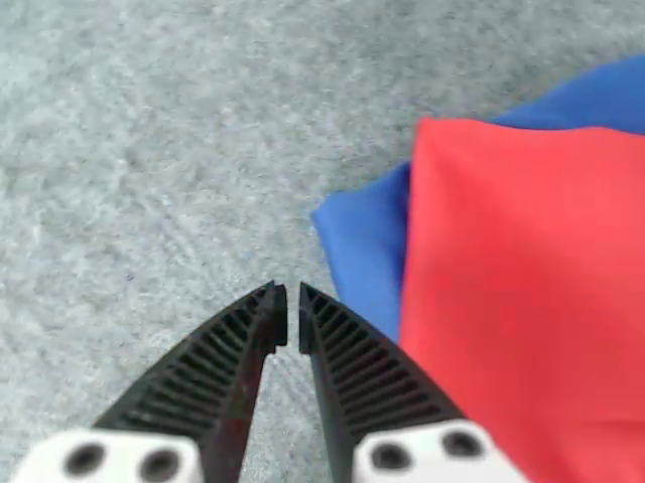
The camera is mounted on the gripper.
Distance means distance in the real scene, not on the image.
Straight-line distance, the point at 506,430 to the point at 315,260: 109 mm.
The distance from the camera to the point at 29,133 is 220 mm.
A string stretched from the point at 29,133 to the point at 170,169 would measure 71 mm.
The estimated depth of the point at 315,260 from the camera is 217 mm.
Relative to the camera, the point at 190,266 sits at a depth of 222 mm.
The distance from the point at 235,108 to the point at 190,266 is 78 mm.
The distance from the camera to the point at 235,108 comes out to 210 mm.
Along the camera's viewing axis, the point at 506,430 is 193 mm out.
